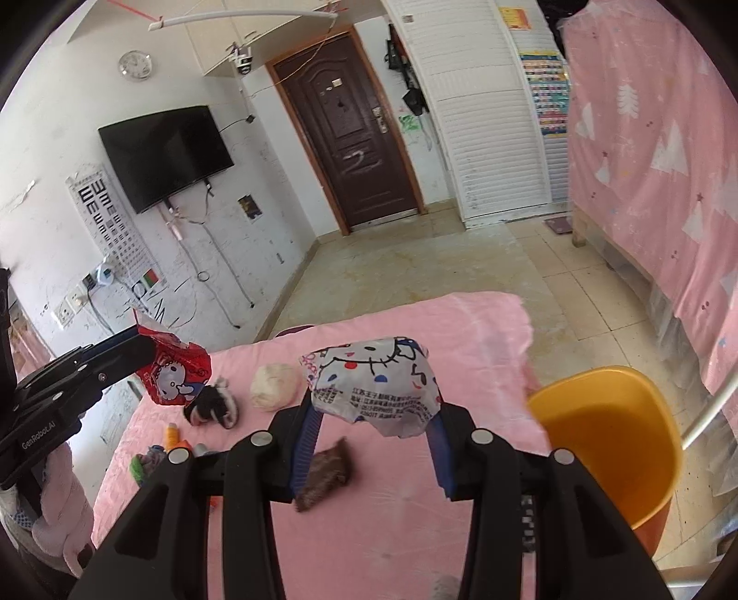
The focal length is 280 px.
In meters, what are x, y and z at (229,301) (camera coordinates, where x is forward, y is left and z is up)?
(1.559, 0.857, 0.079)

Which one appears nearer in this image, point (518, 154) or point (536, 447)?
point (536, 447)

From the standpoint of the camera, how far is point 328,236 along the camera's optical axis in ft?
9.476

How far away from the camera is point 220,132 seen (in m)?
1.563

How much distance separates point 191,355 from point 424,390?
0.142 m

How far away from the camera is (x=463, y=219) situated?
2019mm

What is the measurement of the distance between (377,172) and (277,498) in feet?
9.084

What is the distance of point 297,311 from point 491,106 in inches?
80.13

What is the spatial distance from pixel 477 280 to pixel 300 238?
1725 millimetres

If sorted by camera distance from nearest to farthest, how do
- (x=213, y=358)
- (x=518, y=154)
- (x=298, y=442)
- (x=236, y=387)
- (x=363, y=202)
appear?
(x=298, y=442) < (x=236, y=387) < (x=213, y=358) < (x=518, y=154) < (x=363, y=202)

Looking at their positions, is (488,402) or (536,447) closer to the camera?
(536,447)

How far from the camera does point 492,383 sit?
202mm

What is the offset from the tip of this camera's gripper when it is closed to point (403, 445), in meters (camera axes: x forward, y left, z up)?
(0.062, -0.023, -0.059)

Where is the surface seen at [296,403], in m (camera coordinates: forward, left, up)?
(0.269, 0.075, -0.089)

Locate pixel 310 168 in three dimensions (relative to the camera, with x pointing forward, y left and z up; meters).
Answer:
(2.440, 0.587, 1.419)

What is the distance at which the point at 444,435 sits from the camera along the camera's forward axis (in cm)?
8.1

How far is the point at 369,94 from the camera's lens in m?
1.965

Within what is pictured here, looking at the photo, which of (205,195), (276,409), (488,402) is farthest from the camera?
(205,195)

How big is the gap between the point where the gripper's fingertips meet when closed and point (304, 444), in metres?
0.051

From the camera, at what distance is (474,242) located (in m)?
1.879

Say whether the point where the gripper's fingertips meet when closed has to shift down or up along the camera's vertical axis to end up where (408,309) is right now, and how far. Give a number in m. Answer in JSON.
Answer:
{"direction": "up", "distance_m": 0.042}

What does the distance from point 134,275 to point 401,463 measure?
1.376 meters

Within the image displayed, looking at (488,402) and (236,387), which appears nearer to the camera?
(488,402)

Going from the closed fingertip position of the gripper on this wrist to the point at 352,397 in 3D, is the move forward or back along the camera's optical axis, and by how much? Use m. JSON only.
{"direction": "back", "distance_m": 0.040}

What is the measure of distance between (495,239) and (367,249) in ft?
3.533

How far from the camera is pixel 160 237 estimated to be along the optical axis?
1.109 metres

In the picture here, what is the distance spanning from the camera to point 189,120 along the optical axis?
120.3cm
